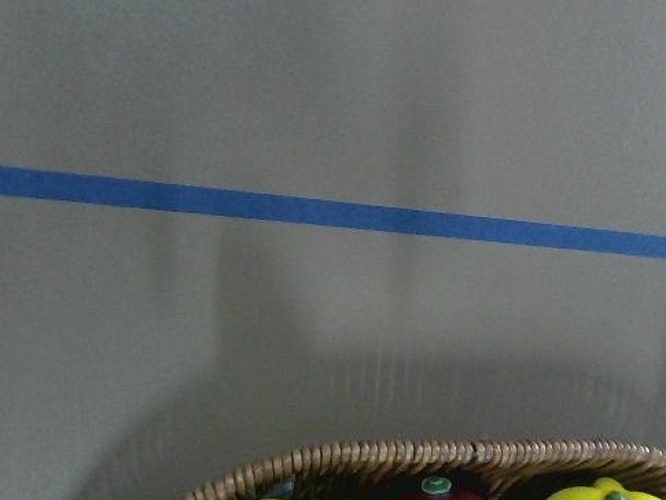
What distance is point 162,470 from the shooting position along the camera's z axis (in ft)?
0.761

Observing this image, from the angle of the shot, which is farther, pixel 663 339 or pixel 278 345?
pixel 663 339

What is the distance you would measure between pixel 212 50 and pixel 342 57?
5.0 cm

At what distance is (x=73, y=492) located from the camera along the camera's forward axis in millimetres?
223

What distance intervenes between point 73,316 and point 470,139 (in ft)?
0.552

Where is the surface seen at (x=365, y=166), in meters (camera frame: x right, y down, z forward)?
(0.013, -0.033, 0.249)

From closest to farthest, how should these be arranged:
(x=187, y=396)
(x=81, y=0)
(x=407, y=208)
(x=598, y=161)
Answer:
(x=81, y=0), (x=187, y=396), (x=407, y=208), (x=598, y=161)

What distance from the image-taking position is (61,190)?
0.704 ft

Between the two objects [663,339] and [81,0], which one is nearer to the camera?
[81,0]

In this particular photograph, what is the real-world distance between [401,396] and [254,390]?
0.061 meters

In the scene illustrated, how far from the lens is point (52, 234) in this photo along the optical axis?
8.45 inches

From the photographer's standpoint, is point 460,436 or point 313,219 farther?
point 460,436

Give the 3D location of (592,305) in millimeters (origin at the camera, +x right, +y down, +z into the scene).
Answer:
(114, 24, 286)

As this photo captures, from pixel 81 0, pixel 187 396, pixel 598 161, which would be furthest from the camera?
pixel 598 161

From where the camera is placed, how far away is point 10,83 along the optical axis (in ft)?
0.680

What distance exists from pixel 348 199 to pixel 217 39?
0.077m

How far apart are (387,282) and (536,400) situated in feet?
0.289

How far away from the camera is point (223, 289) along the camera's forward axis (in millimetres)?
235

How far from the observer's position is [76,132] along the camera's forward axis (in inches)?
8.45

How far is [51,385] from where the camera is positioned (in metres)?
0.218

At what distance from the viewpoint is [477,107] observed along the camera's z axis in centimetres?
26.2

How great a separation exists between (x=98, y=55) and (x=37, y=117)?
3.0cm

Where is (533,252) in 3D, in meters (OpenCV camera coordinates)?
(0.085, 0.001, 0.276)
